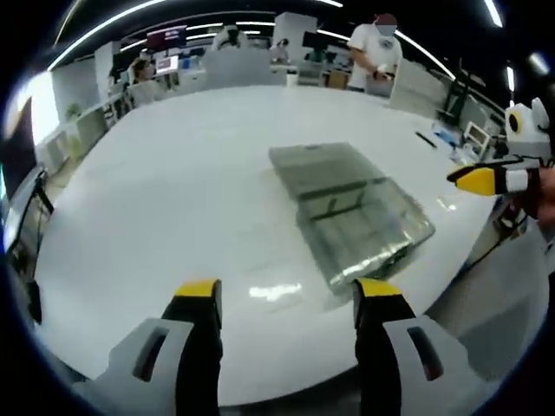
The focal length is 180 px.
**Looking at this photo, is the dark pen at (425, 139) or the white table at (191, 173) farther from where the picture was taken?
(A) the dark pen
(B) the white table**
A

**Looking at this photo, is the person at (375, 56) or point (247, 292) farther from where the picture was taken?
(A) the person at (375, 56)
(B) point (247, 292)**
A

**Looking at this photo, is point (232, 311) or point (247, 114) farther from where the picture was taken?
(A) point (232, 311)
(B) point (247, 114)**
B

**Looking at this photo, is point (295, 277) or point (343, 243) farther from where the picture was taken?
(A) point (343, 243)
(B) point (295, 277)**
A

